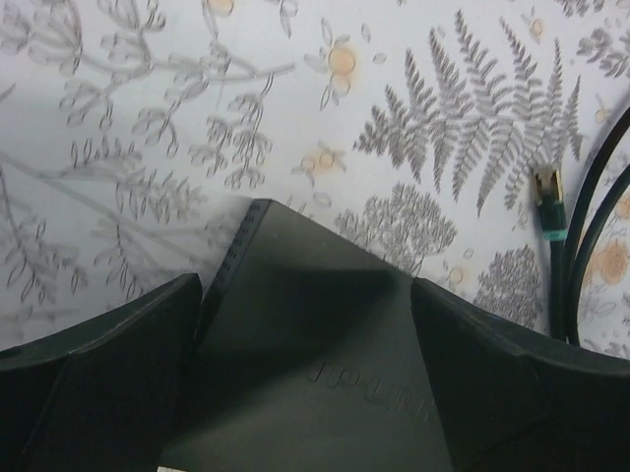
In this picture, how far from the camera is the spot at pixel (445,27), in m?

About 0.186 meters

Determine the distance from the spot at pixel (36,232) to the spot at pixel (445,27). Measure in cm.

About 19.7 centimeters

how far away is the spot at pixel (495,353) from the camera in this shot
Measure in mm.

About 83 millimeters

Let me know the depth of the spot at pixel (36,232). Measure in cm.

About 13.1 centimeters

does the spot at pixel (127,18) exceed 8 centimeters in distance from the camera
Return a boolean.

True

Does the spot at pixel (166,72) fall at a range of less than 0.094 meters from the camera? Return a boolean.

False

